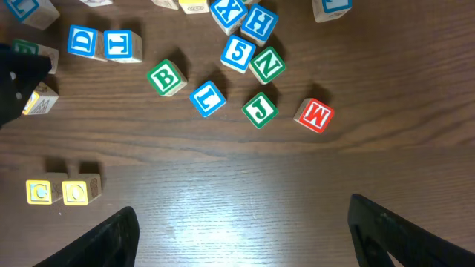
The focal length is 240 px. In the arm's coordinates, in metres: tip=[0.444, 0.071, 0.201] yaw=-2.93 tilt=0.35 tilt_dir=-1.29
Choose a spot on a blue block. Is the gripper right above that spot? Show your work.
Blue block: at (208, 100)
Spot straight below the gripper: (240, 147)
Gap right in the picture ≈ -0.035 m
Gap up in the picture ≈ 0.057 m
Picture right, in the arm's axes = (cos(yaw), sin(yaw)) = (cos(-2.93), sin(-2.93)) = (-0.978, -0.210)
Picture up, in the arm's axes = (-sin(yaw), cos(yaw)) = (0.210, -0.978)
Move = gap right × picture right + gap up × picture up = -0.035 × (-0.978, -0.210) + 0.057 × (0.210, -0.978) = (0.046, -0.048) m
Target = tip + move = (0.444, 0.071) + (0.046, -0.048) = (0.490, 0.023) m
Length of the move = √(0.046² + (-0.048)²) = 0.066 m
Lined up (within 0.02 m)? 0.066 ≥ 0.02, so no
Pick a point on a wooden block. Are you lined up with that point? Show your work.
Wooden block: at (35, 12)
Spot straight below the gripper: (240, 147)
Gap right in the picture ≈ -0.225 m
Gap up in the picture ≈ 0.152 m
Picture right, in the arm's axes = (cos(yaw), sin(yaw)) = (cos(-2.93), sin(-2.93)) = (-0.978, -0.210)
Picture up, in the arm's axes = (-sin(yaw), cos(yaw)) = (0.210, -0.978)
Move = gap right × picture right + gap up × picture up = -0.225 × (-0.978, -0.210) + 0.152 × (0.210, -0.978) = (0.252, -0.101) m
Target = tip + move = (0.444, 0.071) + (0.252, -0.101) = (0.696, -0.030) m
Length of the move = √(0.252² + (-0.101)²) = 0.271 m
Lined up (within 0.02 m)? 0.271 ≥ 0.02, so no
